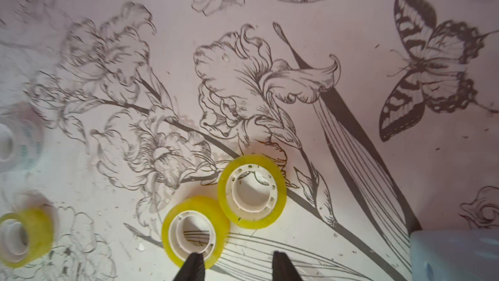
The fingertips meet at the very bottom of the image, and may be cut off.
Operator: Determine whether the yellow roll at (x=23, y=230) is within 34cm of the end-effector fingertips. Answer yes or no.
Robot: yes
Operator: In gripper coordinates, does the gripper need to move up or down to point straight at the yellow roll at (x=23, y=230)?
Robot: down
